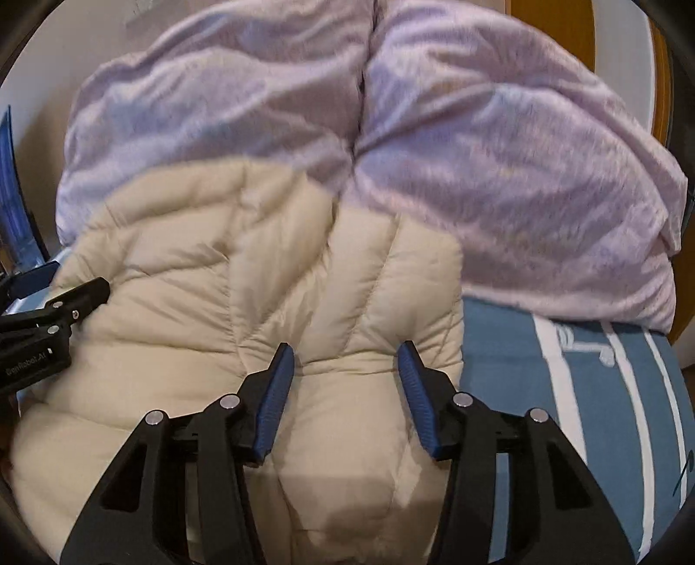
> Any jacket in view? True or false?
true
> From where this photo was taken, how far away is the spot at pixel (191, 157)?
0.209 meters
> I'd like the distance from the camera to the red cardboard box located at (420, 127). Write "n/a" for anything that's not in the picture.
n/a
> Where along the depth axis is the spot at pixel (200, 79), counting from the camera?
0.190 meters
